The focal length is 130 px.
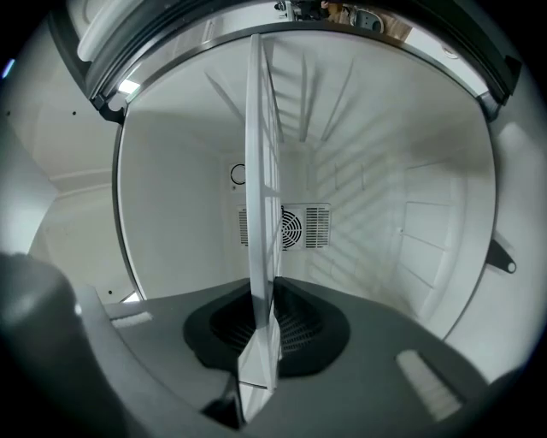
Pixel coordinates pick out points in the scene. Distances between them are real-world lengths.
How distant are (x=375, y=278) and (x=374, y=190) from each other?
219mm

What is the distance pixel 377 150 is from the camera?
211 millimetres

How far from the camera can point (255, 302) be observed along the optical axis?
80mm

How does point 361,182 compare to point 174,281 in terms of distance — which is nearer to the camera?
point 174,281

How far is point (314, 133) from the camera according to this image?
0.195 meters

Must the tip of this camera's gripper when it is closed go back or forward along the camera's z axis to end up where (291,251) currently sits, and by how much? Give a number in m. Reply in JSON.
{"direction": "forward", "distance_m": 0.180}

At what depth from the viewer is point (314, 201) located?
0.878ft

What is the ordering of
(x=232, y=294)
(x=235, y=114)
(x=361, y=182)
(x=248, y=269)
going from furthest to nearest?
(x=248, y=269) > (x=361, y=182) > (x=235, y=114) > (x=232, y=294)

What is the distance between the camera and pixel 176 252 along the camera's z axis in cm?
16.6

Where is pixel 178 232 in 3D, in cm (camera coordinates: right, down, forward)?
(-14.2, 2.3, 16.8)

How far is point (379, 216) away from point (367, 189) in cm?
6.9

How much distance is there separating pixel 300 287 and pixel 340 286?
281 millimetres

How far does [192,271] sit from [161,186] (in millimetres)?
148

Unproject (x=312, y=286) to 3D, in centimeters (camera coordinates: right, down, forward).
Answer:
(2.8, 4.9, 8.3)

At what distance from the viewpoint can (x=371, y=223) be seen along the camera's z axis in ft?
0.822

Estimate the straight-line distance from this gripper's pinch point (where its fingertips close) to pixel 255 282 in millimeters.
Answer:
30

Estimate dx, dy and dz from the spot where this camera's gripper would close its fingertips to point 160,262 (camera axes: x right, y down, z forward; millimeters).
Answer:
(-145, 8, 30)

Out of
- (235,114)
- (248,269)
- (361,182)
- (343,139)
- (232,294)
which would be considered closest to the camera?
(232,294)

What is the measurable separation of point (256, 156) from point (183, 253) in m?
0.195

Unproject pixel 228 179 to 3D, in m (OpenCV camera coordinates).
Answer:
(-0.099, -0.085, 0.276)

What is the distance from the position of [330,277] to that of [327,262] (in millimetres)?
44

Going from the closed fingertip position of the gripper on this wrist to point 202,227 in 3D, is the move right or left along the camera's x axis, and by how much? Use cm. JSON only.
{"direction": "left", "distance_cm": 12.7}

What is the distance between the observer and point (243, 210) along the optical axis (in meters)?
0.283

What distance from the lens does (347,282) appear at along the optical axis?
10.95 inches

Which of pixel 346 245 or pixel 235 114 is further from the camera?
pixel 346 245

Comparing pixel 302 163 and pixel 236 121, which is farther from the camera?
pixel 302 163

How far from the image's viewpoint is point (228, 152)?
258 mm
